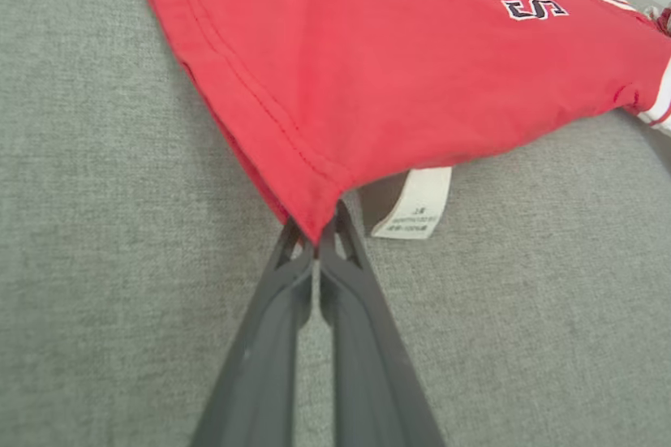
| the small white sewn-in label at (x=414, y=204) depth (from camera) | 13.9 centimetres |
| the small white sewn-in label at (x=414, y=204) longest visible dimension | 3.1 centimetres |
